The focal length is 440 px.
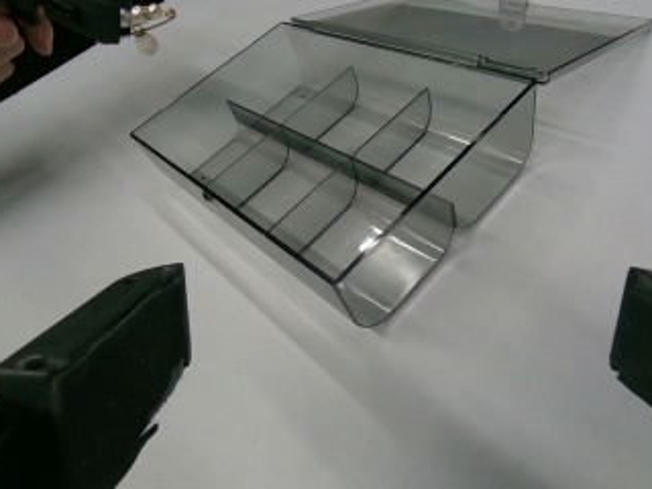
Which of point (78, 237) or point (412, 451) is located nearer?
point (412, 451)

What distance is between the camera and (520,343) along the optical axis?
0.160m

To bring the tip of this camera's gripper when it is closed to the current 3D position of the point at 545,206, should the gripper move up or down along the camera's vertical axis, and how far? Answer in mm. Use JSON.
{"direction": "up", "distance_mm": 23}

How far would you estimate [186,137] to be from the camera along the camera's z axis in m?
0.286

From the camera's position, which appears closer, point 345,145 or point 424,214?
point 424,214

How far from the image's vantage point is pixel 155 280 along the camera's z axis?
0.078 metres

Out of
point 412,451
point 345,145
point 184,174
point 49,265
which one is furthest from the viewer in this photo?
point 49,265

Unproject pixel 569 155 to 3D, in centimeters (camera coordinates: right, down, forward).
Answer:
(11.7, -4.3, 20.5)

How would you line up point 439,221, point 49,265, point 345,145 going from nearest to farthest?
1. point 439,221
2. point 345,145
3. point 49,265

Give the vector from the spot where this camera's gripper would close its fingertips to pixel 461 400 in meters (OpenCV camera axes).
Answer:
(0.032, 0.049, 0.043)

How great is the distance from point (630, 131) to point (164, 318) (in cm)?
22.4

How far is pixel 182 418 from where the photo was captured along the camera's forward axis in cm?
18.8

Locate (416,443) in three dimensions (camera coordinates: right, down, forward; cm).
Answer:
(3.2, 6.9, 15.2)

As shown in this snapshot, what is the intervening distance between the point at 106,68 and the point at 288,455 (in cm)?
45.4

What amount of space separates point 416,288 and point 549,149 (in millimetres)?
100

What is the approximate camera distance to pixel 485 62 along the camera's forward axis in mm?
195

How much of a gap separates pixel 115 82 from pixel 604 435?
1.554 ft

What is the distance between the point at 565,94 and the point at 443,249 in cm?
12.1

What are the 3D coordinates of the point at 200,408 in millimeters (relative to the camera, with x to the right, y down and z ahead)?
(-52, 69, 189)

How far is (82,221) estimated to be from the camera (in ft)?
1.006

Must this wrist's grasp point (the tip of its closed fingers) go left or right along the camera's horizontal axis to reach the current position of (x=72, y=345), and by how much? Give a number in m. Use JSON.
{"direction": "left", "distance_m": 0.049}

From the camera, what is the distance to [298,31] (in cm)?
28.3

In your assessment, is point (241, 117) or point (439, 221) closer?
point (439, 221)

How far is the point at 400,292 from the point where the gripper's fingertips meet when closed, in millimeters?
77

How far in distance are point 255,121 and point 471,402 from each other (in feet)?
0.665

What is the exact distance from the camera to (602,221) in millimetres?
179

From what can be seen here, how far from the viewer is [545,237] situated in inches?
7.21
